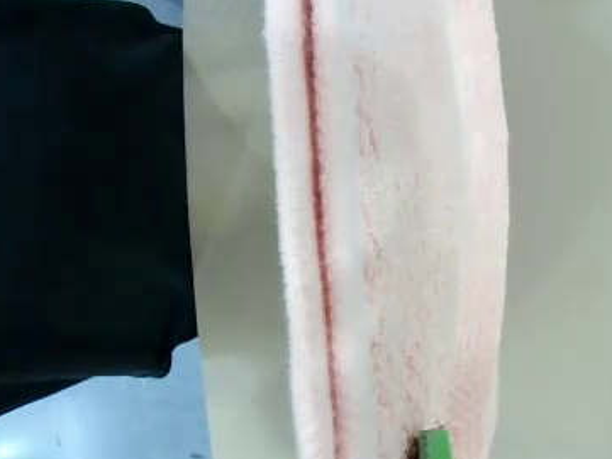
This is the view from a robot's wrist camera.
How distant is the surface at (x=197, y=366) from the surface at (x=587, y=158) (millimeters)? That's roughly 1421 mm.
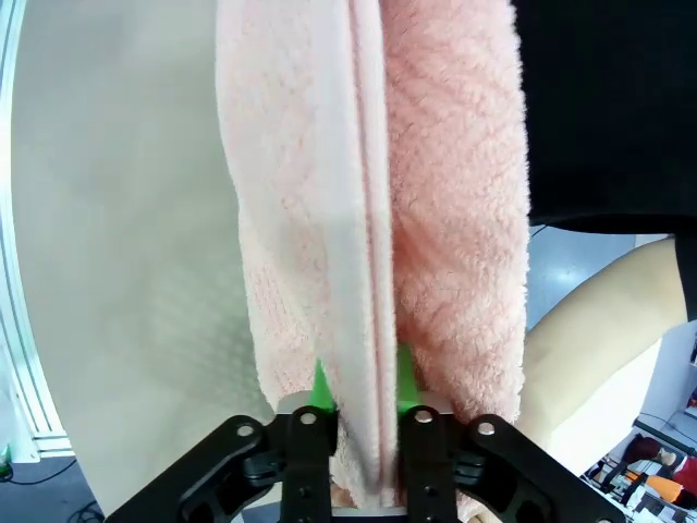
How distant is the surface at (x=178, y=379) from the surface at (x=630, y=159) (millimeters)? That's roughly 617 mm.
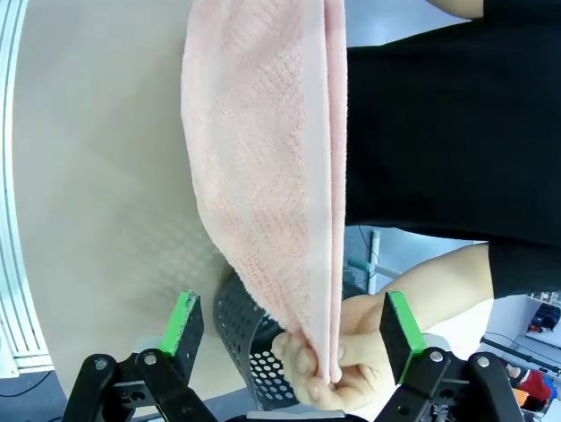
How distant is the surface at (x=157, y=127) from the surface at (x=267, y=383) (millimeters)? That's roughly 505 mm.
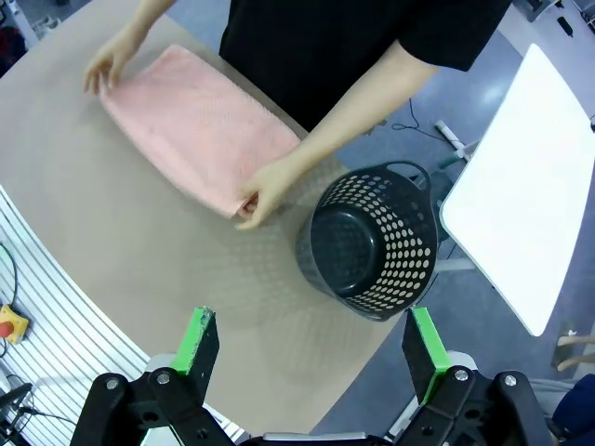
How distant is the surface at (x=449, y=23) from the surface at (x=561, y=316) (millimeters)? That's roughly 2717 mm.
